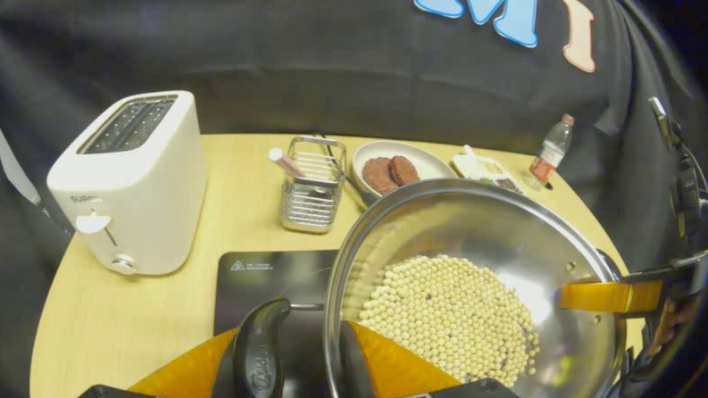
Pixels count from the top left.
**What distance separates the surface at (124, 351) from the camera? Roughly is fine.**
7 inches

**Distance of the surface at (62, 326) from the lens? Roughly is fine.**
7 inches

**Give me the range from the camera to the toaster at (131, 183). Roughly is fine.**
7 inches

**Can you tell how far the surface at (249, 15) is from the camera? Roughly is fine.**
14 inches

